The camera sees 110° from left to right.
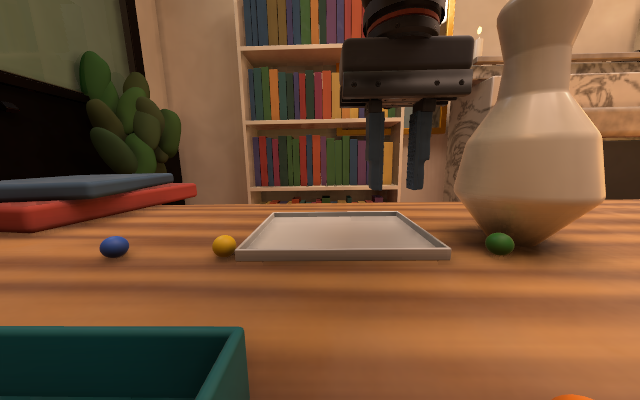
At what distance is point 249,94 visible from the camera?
1.85 m

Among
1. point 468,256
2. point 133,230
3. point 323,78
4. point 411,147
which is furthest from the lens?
point 323,78

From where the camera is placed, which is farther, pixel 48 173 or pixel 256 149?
pixel 256 149

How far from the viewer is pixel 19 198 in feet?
0.97

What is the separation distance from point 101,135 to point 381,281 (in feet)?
5.51

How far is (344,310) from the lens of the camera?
0.415 ft

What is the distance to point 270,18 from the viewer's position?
168.9 centimetres

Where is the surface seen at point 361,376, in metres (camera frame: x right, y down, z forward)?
(0.016, 0.069, 0.088)

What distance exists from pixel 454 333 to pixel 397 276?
2.17 inches

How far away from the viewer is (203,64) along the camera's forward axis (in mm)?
2040

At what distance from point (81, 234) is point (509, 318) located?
1.373ft

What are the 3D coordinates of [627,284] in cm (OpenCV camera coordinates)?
(20.1, 5.5, 14.7)

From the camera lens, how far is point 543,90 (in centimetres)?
18.5

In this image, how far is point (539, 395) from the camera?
8.0 centimetres

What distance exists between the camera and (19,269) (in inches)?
7.21

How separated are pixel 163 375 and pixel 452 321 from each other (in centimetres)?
12.8

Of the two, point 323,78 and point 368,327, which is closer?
point 368,327

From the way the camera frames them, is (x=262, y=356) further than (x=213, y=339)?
Yes

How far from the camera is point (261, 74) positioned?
1.78 m

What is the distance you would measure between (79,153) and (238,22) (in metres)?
1.34

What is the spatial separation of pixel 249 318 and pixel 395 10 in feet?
0.81

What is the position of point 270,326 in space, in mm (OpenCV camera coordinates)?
(-25, 65, 115)

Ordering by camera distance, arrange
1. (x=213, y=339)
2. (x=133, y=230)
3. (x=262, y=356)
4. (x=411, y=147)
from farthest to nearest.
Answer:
(x=133, y=230)
(x=411, y=147)
(x=262, y=356)
(x=213, y=339)
